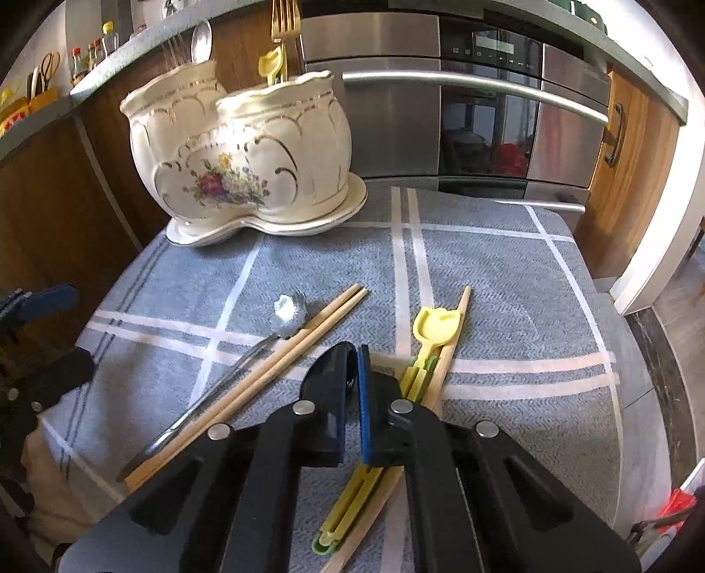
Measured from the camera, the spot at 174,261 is 9 inches away.
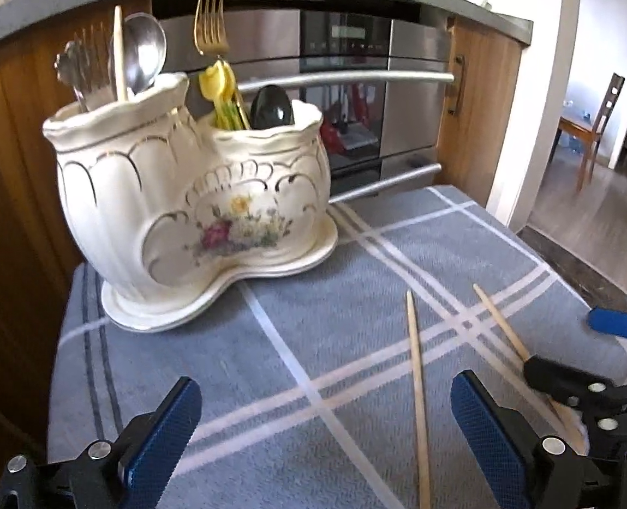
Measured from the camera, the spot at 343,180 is 25 inches away.
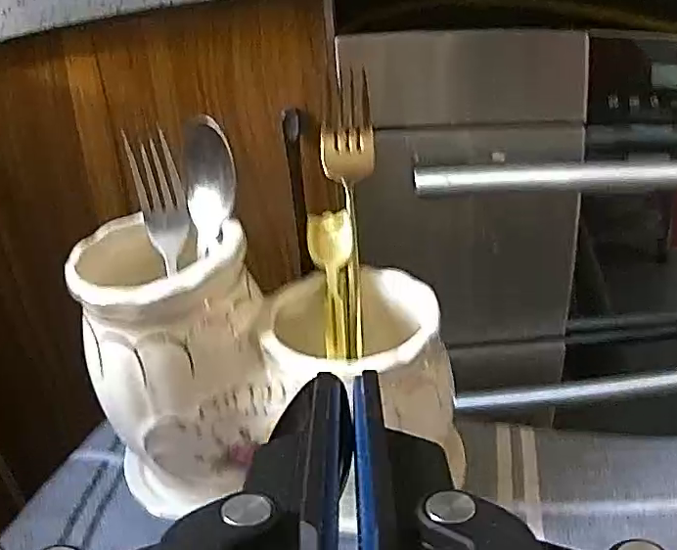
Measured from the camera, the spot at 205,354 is 10 inches away.
